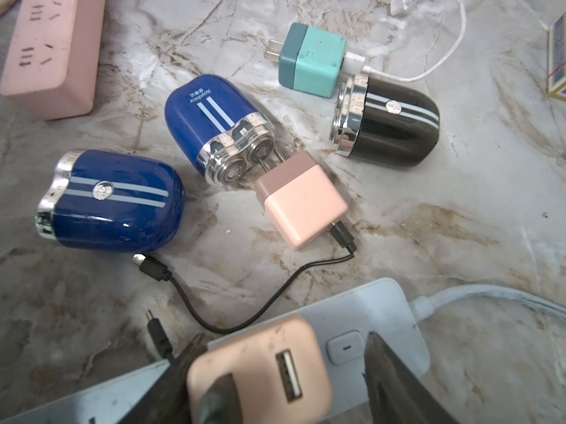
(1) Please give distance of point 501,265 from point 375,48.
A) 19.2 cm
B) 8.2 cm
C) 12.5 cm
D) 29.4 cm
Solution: A
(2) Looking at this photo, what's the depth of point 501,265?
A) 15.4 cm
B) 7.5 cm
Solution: A
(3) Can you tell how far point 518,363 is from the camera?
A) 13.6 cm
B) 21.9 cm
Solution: A
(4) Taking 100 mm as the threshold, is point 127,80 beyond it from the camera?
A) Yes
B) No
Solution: A
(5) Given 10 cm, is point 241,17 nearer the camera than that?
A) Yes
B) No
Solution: B
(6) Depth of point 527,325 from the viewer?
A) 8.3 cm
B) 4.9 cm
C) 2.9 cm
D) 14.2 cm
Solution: D
